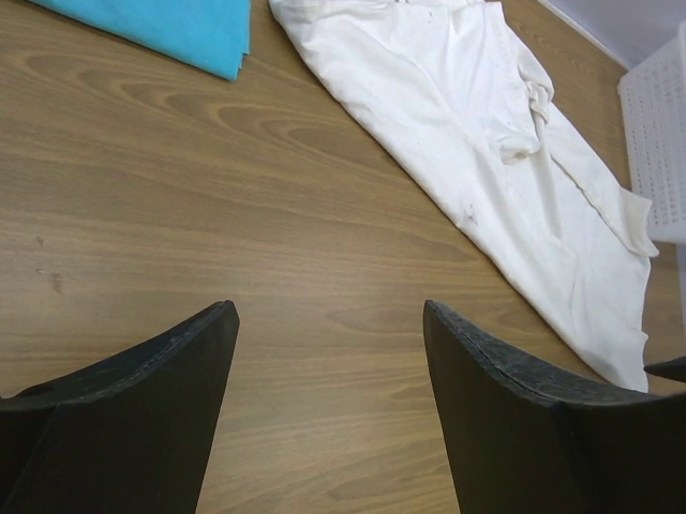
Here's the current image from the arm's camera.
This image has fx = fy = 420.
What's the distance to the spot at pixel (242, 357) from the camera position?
Approximately 0.293 metres.
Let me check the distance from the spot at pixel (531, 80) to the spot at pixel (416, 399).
Approximately 0.400 metres.
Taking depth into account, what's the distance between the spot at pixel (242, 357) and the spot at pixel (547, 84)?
Approximately 0.479 metres.
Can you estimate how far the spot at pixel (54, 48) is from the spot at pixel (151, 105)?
Approximately 0.059 metres.
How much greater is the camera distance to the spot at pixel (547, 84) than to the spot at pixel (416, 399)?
Approximately 0.133 metres.
